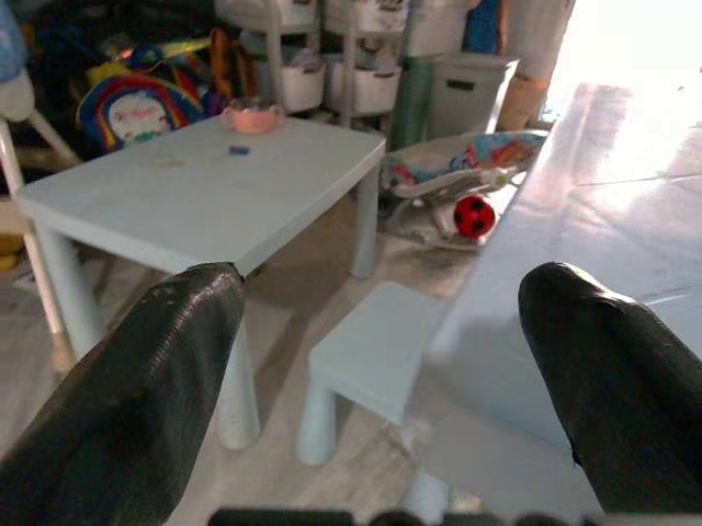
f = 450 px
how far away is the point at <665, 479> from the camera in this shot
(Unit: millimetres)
61 mm
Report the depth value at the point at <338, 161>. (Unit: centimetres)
98.9 cm
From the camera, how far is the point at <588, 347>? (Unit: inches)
3.0 in
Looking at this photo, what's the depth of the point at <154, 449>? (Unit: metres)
0.063 m
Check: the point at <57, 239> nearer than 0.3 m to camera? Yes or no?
No
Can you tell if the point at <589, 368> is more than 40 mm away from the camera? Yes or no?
Yes
